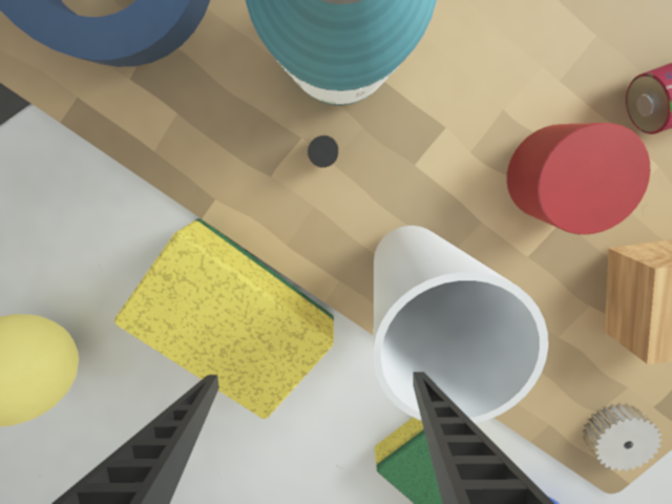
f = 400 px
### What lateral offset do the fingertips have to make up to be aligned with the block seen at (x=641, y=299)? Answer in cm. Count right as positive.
18.3

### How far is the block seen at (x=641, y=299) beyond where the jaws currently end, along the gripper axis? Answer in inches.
4.1

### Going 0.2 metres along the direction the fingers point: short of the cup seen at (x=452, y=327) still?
No

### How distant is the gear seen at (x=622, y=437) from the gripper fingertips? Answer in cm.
26.9

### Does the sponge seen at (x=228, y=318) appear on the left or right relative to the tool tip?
left

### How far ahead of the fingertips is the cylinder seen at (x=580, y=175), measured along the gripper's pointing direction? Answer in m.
0.094

